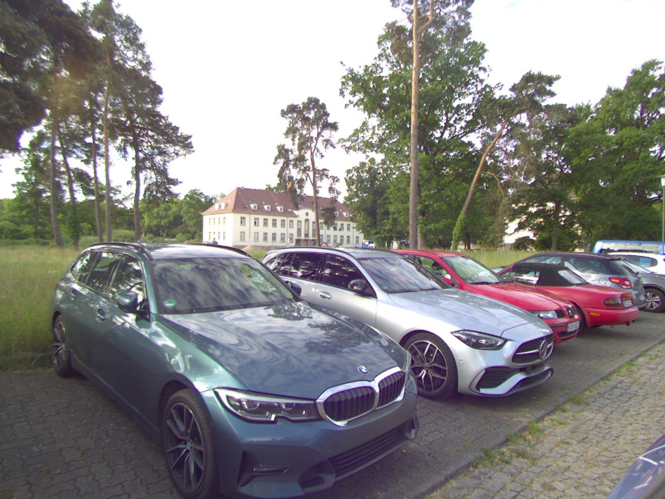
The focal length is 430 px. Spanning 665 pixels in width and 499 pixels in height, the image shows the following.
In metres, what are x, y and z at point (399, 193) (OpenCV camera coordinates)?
(7.85, -6.40, 50.73)

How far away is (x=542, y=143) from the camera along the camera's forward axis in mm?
54177

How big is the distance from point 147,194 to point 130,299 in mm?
47125

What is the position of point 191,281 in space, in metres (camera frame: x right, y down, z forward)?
(-1.58, 0.35, 4.68)

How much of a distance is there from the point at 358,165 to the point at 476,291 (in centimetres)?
7573

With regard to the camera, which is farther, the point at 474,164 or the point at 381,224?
the point at 381,224

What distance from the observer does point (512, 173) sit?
48.1 metres

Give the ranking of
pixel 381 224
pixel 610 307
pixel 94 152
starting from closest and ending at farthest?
pixel 610 307
pixel 94 152
pixel 381 224

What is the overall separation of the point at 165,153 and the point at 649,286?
149ft

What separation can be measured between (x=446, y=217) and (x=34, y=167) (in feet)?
149

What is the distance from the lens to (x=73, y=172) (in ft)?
149

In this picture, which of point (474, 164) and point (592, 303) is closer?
point (592, 303)

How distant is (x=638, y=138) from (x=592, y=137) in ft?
32.4

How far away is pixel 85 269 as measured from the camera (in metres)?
4.47

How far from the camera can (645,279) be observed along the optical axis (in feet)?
32.3

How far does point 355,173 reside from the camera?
263 ft

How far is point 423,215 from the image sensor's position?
168 feet

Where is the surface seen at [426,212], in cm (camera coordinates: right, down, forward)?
(1092, -417, 5017)

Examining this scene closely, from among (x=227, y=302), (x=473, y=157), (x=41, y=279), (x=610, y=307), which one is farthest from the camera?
(x=473, y=157)

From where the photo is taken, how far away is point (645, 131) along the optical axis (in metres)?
56.9

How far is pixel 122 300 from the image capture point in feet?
10.6

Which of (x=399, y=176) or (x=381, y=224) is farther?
(x=381, y=224)

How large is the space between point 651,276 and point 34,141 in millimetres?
51676
